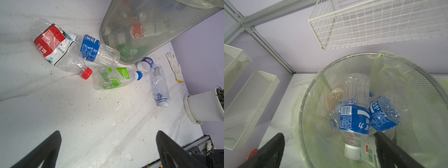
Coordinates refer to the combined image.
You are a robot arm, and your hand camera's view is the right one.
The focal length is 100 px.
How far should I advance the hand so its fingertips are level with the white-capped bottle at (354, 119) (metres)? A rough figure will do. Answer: ~0.07 metres
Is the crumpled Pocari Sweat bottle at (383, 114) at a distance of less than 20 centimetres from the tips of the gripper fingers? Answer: yes
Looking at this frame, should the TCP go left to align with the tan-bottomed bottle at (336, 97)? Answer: no
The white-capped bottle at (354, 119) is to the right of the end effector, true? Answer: yes
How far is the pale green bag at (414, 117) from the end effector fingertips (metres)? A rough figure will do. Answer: ~0.18 metres
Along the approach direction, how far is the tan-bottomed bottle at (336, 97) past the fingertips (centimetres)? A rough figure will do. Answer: ~19 centimetres
